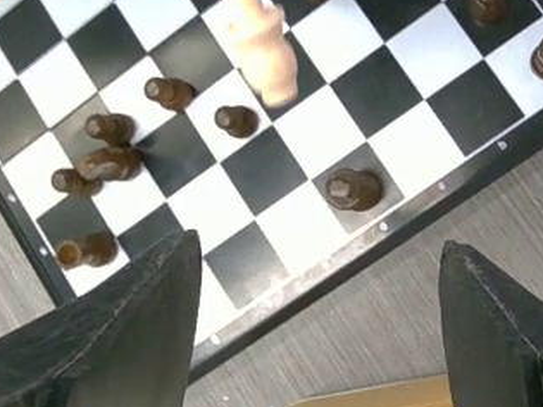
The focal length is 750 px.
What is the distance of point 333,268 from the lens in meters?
0.340

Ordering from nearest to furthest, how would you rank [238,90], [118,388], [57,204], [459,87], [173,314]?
[118,388], [173,314], [459,87], [238,90], [57,204]

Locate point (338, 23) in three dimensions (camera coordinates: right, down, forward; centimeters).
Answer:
(3.1, -8.3, 33.8)

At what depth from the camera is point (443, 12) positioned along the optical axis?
1.067 ft

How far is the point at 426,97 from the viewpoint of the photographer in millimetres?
328

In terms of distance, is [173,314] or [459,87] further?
[459,87]

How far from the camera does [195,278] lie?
0.150m

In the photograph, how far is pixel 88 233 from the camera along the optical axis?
1.218 feet

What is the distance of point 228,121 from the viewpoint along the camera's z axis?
32.5 cm

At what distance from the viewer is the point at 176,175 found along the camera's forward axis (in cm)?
35.9

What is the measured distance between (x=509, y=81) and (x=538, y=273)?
8.8cm

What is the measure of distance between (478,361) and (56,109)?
0.310 m

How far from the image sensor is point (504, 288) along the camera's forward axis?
11.1 centimetres

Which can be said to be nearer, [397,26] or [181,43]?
[397,26]

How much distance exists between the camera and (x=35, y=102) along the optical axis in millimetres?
379

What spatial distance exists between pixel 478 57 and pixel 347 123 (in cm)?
6.5

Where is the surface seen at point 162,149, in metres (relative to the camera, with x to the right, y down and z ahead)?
(-0.051, -0.026, 0.361)

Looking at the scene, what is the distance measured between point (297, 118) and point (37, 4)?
0.482ft

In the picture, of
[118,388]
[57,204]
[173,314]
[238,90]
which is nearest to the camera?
[118,388]

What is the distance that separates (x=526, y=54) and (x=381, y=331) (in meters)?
0.143

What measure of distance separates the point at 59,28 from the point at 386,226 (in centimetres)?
18.9

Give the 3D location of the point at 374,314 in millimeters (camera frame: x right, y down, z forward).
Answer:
(49, 52, 352)

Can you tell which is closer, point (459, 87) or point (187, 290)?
point (187, 290)
